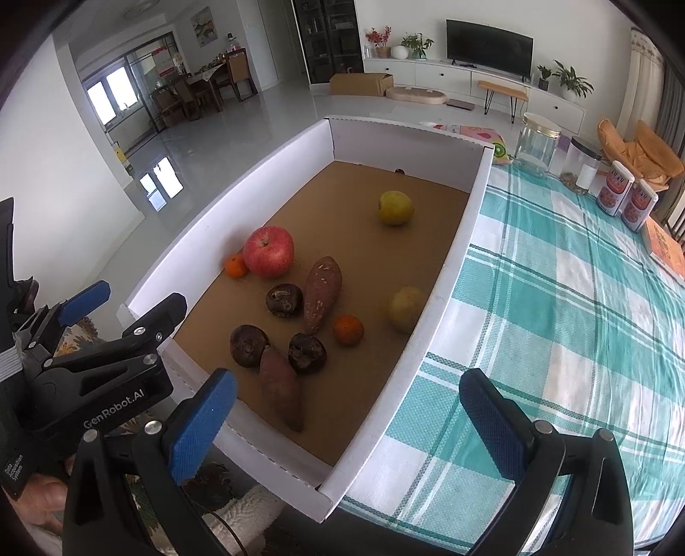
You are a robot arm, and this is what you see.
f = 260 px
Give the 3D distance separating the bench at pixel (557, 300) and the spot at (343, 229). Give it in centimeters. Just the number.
32.5
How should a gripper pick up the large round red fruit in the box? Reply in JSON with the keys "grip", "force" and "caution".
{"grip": "close the jaws around opposite sides of its widest part", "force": "gentle but firm", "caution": "avoid bruising it or knocking the things beside it"}
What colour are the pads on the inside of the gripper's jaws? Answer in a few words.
Blue
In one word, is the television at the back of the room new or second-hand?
Unknown
